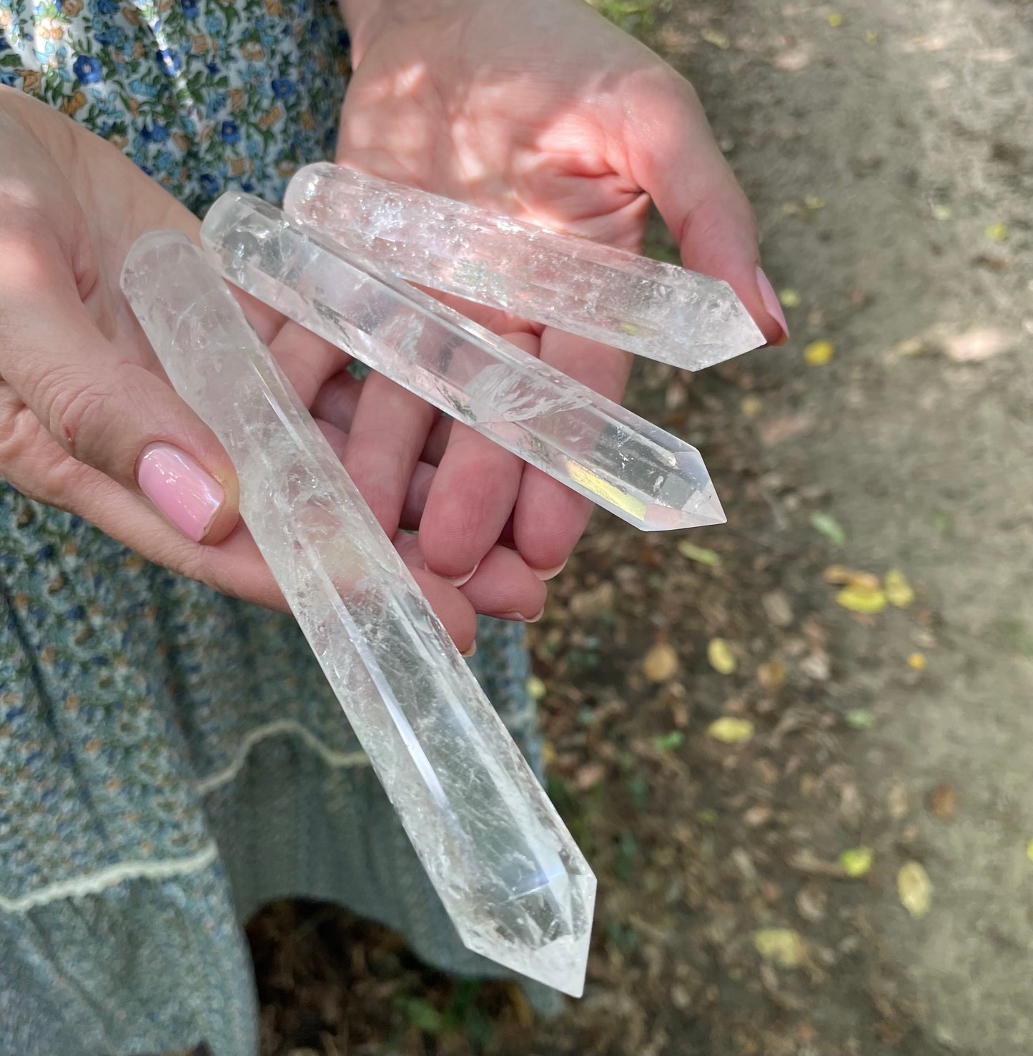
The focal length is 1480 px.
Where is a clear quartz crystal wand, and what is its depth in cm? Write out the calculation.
Pixel: (375, 633)
Opposite edges: (148, 237), (575, 992)
Size in pixels = √((575 - 148)² + (992 - 237)²) = 867 px
Physical size ≈ 15.0 cm
Depth = focal length × physical size / size in pixels = 1480 × 15.0 / 867 = 25.6 cm
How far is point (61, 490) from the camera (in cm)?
27.4
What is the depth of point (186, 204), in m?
0.32
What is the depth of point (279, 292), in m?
0.32
